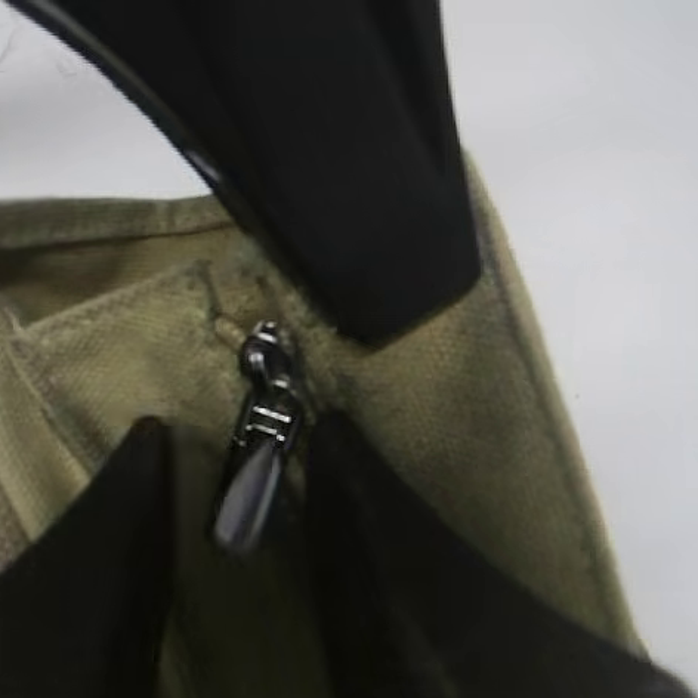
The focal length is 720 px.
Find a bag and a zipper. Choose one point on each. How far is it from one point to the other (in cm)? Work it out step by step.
Bag: at (391, 494), depth ~ 9.2 cm
Zipper: at (269, 422), depth ~ 11.6 cm
Offset across the image ~ 1.6 cm
Depth offset = 11.6 - 9.2 = 2.4 cm
Distance = sqrt(offset across the image**2 + depth offset**2) = sqrt(1.6**2 + 2.4**2) = 2.9 cm
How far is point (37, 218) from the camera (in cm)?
13.0
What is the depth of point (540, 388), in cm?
11.1
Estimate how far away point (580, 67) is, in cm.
39.5
